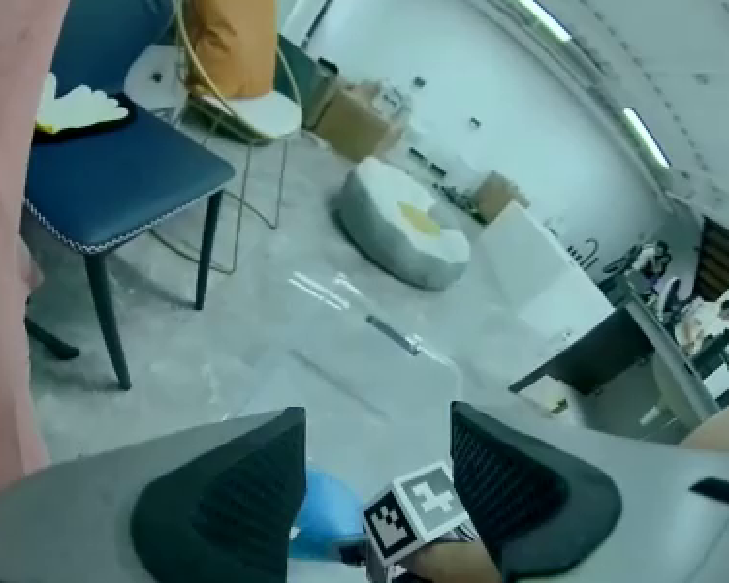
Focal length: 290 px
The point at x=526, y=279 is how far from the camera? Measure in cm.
The point at x=526, y=279 sits about 217.9 centimetres away.

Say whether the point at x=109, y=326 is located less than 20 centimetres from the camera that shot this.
No

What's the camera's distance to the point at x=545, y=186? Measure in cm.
Close to 431.8 centimetres.

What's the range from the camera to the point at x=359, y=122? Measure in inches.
Maybe 88.1 inches.

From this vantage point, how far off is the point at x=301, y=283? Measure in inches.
Depth: 42.3 inches.

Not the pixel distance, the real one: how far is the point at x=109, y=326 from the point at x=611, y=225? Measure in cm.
That's roughly 653.7 centimetres.

